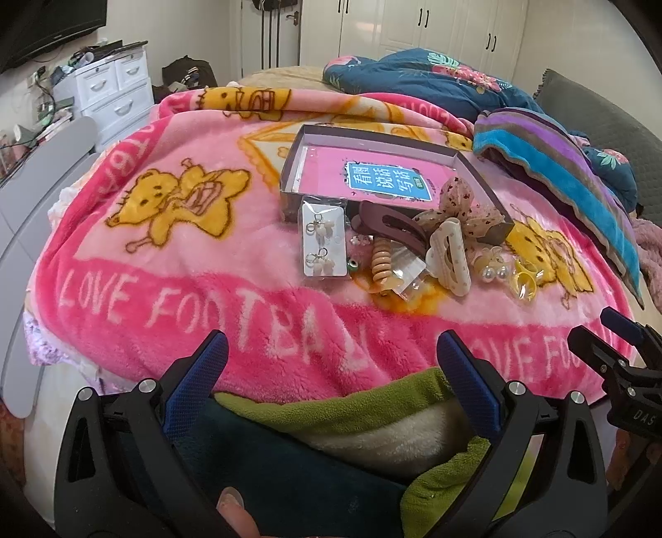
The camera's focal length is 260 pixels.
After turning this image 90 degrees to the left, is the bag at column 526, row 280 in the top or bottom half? top
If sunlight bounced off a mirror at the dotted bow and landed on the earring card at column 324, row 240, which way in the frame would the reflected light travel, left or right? left
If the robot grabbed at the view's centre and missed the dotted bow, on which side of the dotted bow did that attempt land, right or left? left
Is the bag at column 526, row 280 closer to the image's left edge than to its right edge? no
